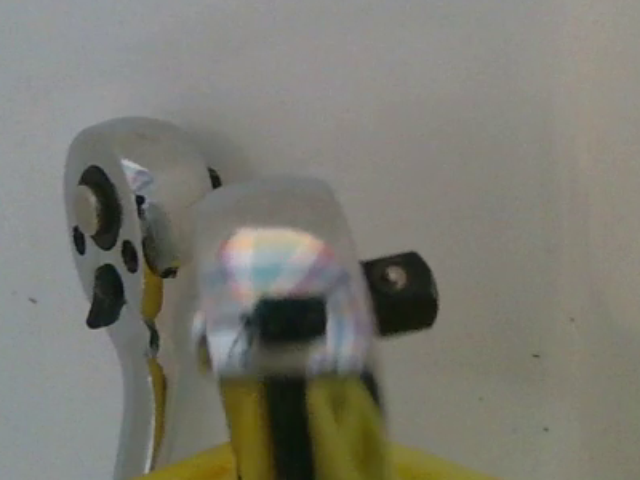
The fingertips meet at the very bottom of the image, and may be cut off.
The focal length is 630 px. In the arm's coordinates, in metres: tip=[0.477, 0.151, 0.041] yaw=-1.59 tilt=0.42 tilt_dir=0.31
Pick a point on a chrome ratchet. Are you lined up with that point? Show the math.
Chrome ratchet: at (277, 314)
Going straight down, the gripper lands at: (311, 472)
Error right in the image ≈ 0.001 m
Error up in the image ≈ 0.030 m
Image right, in the arm's axes = (cos(yaw), sin(yaw)) = (cos(-1.59), sin(-1.59)) = (-0.019, -1.000)
Image up, in the arm's axes = (-sin(yaw), cos(yaw)) = (1.000, -0.019)
Move = error right * image right + error up * image up = 0.001 * (-0.019, -1.000) + 0.030 * (1.000, -0.019) = (0.030, -0.002) m
Goal = tip + move = (0.477, 0.151) + (0.030, -0.002) = (0.507, 0.149) m
Distance to move = sqrt(0.030^2 + (-0.002)^2) = 0.030 m
Lined up (within 0.02 m)? 0.030 >= 0.02, so no
